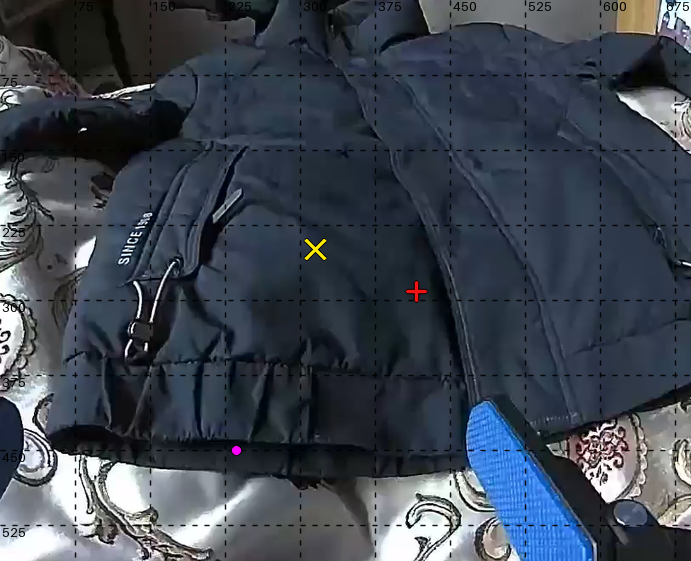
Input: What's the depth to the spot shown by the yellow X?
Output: 27.3 centimetres
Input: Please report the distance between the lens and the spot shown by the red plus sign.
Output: 28.0 centimetres
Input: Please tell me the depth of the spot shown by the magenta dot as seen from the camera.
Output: 21.3 centimetres
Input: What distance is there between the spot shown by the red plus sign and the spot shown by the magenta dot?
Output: 12.6 centimetres
